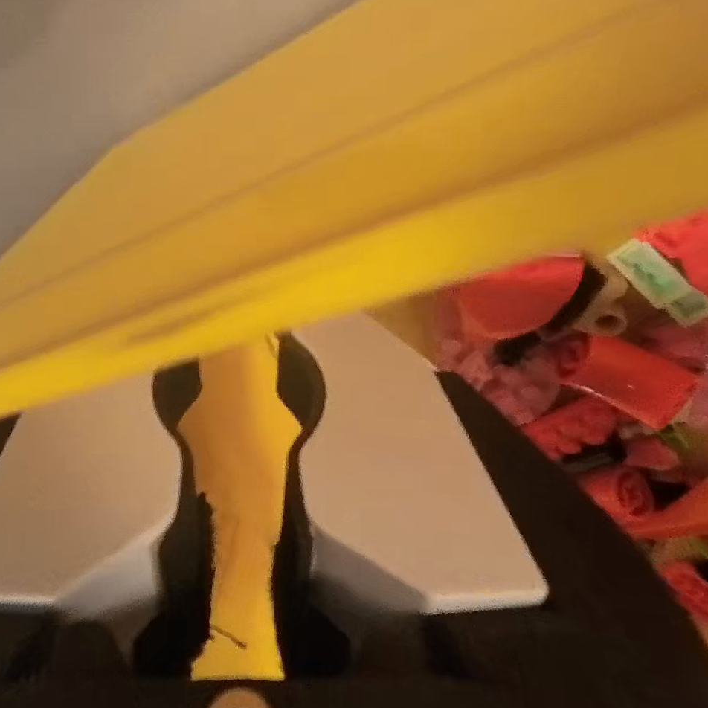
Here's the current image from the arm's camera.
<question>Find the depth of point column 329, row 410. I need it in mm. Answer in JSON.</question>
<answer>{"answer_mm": 90}</answer>
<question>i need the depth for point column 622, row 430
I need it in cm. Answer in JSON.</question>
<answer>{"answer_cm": 18.3}</answer>
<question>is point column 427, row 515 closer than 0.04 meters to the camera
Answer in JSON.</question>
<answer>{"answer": false}</answer>
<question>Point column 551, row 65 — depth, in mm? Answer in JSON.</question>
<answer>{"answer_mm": 37}</answer>
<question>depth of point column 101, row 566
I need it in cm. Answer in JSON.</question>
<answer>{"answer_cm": 6.4}</answer>
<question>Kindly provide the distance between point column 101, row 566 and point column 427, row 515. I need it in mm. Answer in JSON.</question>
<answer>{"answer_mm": 39}</answer>
